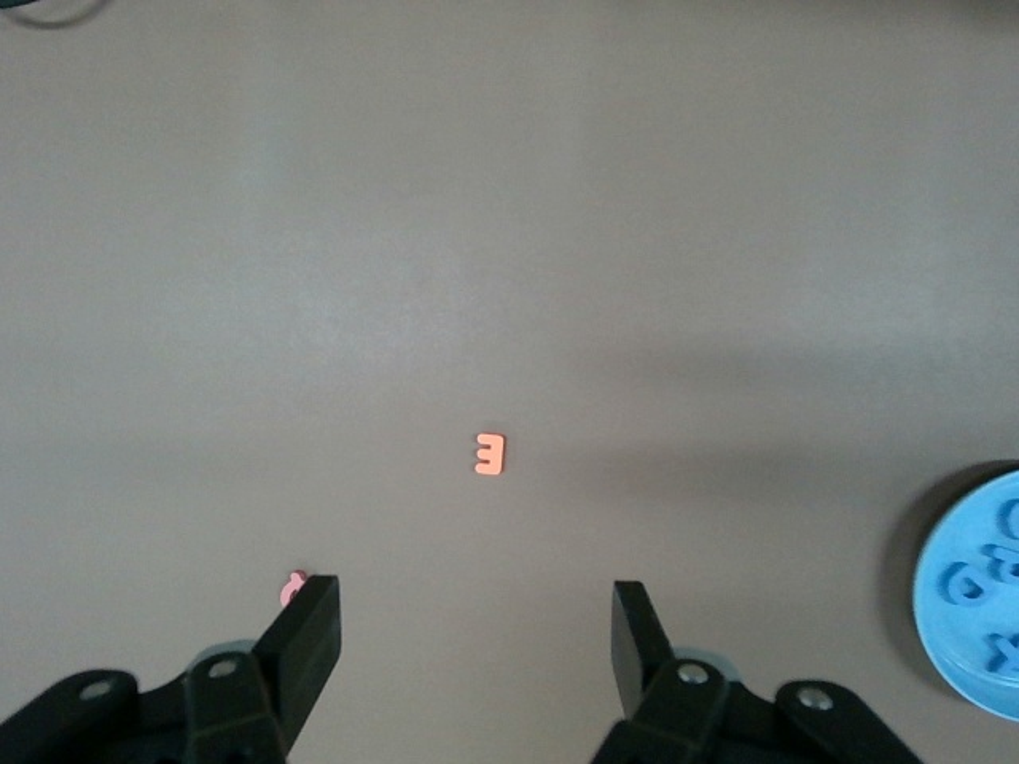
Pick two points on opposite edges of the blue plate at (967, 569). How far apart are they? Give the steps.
Actual size ~ 15.1 cm
Edges: (966, 497), (966, 696)
Apparent size = 696 - 497 = 199 px
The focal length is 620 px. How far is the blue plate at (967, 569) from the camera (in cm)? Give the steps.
Distance from the camera = focal length * actual size / apparent size = 620 * 15.1 / 199 = 47.0 cm
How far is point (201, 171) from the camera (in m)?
0.488
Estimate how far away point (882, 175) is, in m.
0.459
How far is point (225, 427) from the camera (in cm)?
50.4
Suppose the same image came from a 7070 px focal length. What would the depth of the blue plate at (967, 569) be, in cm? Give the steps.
Distance from the camera = focal length * actual size / apparent size = 7070 * 15.1 / 199 = 536.5 cm
